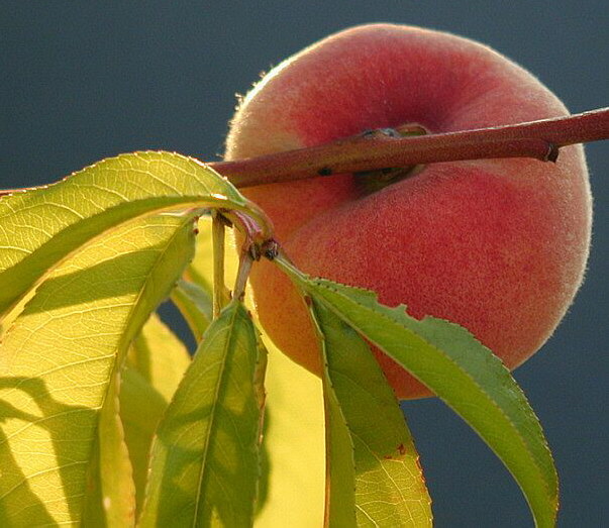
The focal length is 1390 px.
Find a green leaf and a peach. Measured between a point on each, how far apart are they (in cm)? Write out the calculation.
Green leaf: pixel (148, 391), depth ≈ 27.7 cm
Peach: pixel (429, 212), depth ≈ 22.7 cm
Difference across the image ≈ 6.1 cm
Depth difference = 27.7 - 22.7 = 5.0 cm
Straight-line distance = √(difference across the image² + depth difference²) = √(6.1² + 5.0²) = 7.9 cm
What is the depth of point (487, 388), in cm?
19.5
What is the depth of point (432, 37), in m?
0.258
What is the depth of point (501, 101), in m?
0.245
